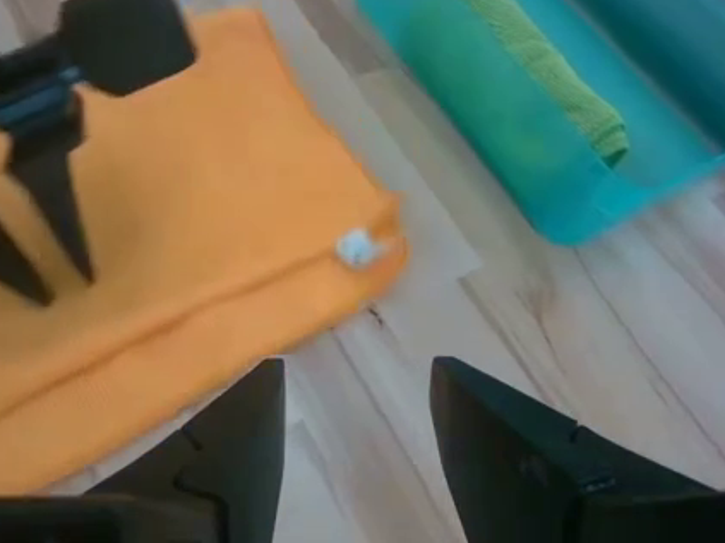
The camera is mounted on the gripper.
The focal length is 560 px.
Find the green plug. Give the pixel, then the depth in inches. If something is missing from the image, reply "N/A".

N/A

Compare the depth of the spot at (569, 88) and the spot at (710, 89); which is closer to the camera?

Closer: the spot at (569, 88)

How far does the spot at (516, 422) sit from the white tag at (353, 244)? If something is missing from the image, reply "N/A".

About 8.7 in.

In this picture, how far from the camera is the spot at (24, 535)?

The spot at (24, 535) sits about 1.3 in away.

